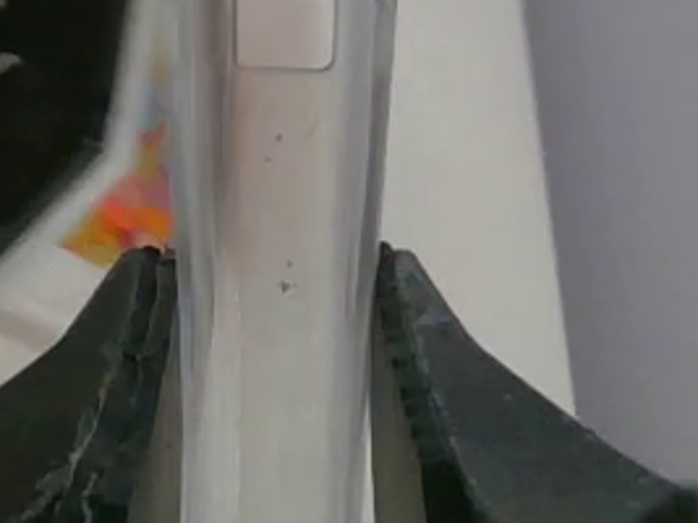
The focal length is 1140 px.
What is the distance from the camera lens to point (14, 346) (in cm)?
41.9

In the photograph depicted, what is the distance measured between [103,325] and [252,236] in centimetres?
2.6

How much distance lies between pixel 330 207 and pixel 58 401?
0.049 meters

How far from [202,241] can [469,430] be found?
0.178 feet

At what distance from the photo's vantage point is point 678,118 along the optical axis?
0.920 meters

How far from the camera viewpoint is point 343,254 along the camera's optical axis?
0.443 feet

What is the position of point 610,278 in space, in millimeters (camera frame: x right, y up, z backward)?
(210, -12, -937)

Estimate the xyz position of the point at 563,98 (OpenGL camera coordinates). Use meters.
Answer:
(0.181, 0.140, -0.964)

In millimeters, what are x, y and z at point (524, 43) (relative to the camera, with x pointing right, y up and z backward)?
(145, 183, -941)

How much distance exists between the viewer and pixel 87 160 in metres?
0.356

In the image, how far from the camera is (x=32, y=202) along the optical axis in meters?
0.356

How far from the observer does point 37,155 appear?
1.177 feet

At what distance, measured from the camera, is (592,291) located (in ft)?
3.091

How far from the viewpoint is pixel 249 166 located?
0.130m

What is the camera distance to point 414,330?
11.1 cm
